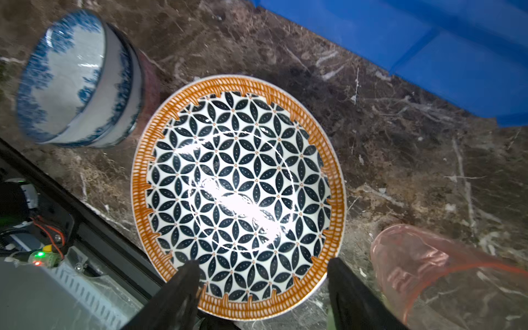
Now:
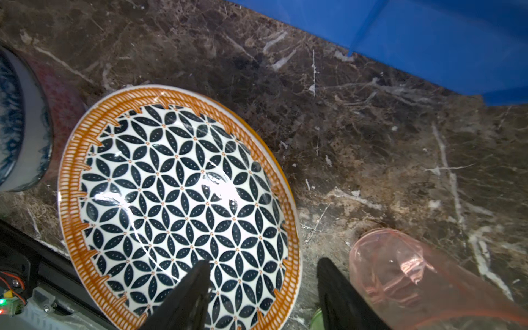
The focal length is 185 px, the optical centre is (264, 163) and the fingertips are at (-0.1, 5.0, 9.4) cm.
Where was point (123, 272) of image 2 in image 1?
[171, 233]
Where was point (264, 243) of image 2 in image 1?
[304, 219]
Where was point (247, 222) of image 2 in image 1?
[290, 200]
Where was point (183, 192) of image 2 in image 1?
[236, 169]
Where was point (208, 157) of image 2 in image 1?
[263, 141]
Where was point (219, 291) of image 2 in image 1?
[255, 260]
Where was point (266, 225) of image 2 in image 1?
[308, 203]
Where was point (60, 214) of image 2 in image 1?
[133, 173]
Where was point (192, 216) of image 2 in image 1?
[240, 190]
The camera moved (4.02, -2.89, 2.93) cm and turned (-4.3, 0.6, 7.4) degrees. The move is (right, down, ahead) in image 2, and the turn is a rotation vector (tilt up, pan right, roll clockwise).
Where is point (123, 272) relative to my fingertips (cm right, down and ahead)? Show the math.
In image 1: (171, 233)
Lens distortion: small
Corrected for the turn = (171, 233) rotated by (4.3, -0.6, -7.4) degrees = (180, 229)
Shift in x = 180 - 123 = 57 px
Pixels from centre = 180 - 264 = -84 px
Depth = (focal length · move right - pixels from centre · move ahead) / shift = (185 · 4.02 - (-84) · 2.93) / 57 = (743.7 - (-246.12)) / 57 = 989.82 / 57 = 17.4 cm
Right of the camera ≈ -13.3 cm
Down from the camera ≈ 9.6 cm
Offset = (right, down, depth) - fingertips = (-13.3, 9.6, 17.4) - (-0.1, 5.0, 9.4) = (-13.2, 4.6, 8.0) cm
Would the fingertips close on that exact spot? no
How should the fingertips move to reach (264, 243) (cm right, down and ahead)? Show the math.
In image 1: (304, 219)
Lens distortion: small
Corrected for the turn = (304, 219) rotated by (4.3, -0.6, -7.4) degrees = (307, 199)
Shift in y = 199 - 243 = -44 px
Pixels from centre = 199 - 163 = 36 px
Depth = (focal length · move down - pixels from centre · move ahead) / shift = (185 · (-2.89) - 36 · 2.93) / (-44) = (-534.65 - 105.48) / (-44) = -640.13 / (-44) = 14.5 cm
Right of the camera ≈ 0.0 cm
Down from the camera ≈ 5.9 cm
Offset = (right, down, depth) - fingertips = (0.0, 5.9, 14.5) - (-0.1, 5.0, 9.4) = (0.1, 0.9, 5.1) cm
Would the fingertips close on that exact spot? no
